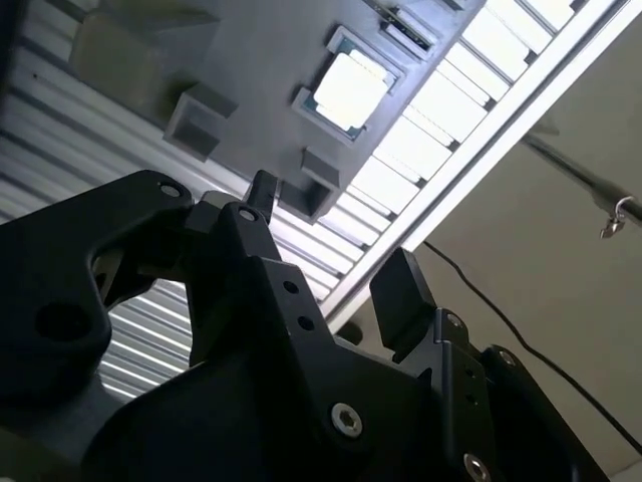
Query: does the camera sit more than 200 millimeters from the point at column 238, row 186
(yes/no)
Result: Yes
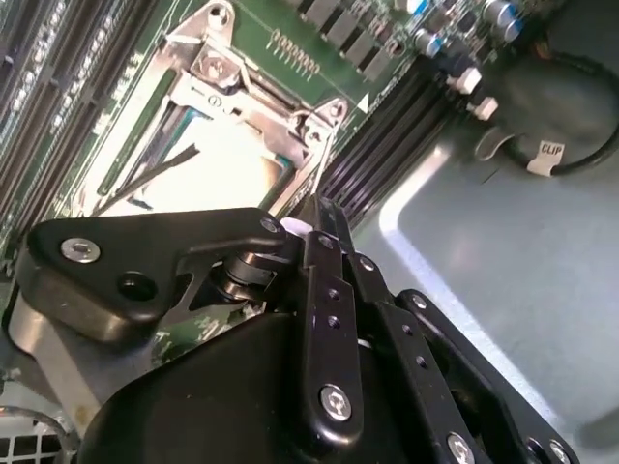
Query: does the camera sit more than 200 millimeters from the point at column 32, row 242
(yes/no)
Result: No
